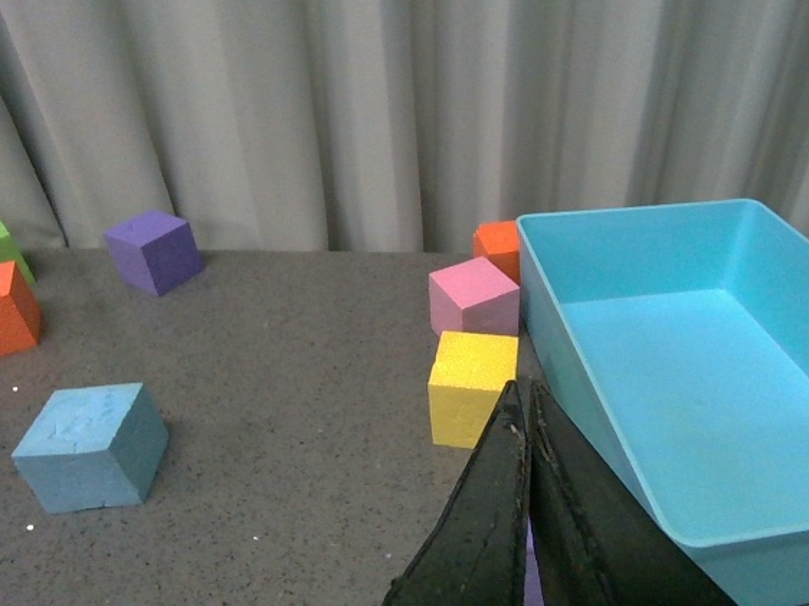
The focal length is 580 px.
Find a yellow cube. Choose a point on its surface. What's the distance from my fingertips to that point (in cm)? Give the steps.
Where the fingertips would meet: pixel (506, 396), depth ≈ 10.0 cm
Yellow cube: pixel (474, 385), depth ≈ 38.6 cm
Forward = object depth − fingertip depth = 38.6 − 10.0 = 28.6 cm
Right of the fingertips ≈ 0.1 cm
Down from the fingertips ≈ 5.6 cm
Straight-line distance = √(forward² + right² + down²) = √(28.6² + 0.1² + 5.6²) = 29.1 cm
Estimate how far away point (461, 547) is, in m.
0.063
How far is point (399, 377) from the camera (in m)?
0.488
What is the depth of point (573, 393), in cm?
39.3
